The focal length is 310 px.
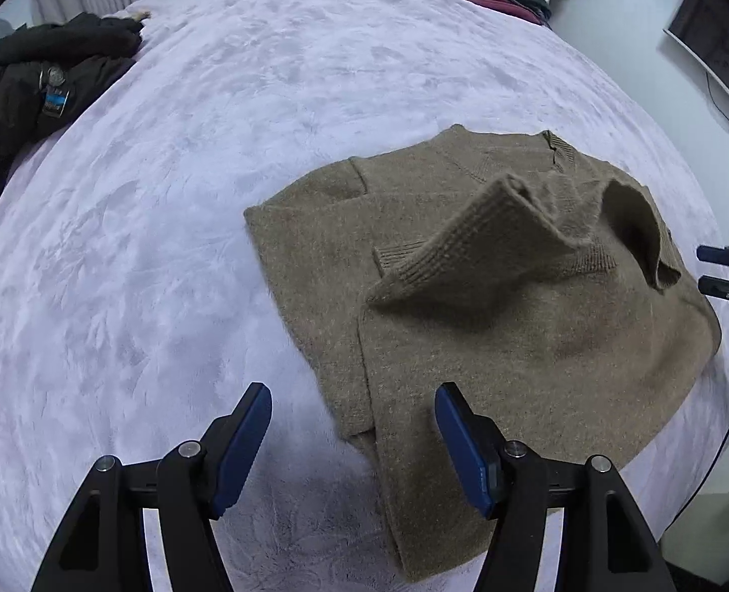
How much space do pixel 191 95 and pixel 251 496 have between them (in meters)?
0.37

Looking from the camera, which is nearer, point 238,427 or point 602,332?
point 238,427

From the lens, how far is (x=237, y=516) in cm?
12.9

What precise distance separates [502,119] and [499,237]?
0.799 feet

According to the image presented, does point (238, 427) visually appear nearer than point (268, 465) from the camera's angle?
Yes

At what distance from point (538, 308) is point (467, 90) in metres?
0.27

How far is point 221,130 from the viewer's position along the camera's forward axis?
23.0 cm

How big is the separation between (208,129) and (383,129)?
162 millimetres

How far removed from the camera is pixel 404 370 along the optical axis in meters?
0.16

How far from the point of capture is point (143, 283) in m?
0.17

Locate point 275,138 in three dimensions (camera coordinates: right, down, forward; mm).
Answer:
(-75, -135, 231)

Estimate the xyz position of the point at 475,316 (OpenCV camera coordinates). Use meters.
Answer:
(0.064, 0.012, 0.170)

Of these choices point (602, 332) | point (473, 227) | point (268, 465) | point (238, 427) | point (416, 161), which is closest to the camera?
point (238, 427)

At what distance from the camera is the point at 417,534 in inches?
4.93

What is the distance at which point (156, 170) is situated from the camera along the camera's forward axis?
0.21 meters

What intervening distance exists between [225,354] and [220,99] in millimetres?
257

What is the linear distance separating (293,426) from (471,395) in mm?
97

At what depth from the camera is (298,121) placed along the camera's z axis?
0.24m

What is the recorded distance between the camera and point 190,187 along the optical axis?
0.678 ft

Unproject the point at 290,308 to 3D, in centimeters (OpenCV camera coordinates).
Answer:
(-4.2, 0.7, 17.3)

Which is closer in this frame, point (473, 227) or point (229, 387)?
point (473, 227)

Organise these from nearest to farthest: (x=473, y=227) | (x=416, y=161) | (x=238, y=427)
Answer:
1. (x=238, y=427)
2. (x=473, y=227)
3. (x=416, y=161)

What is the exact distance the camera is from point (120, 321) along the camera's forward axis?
0.16 meters
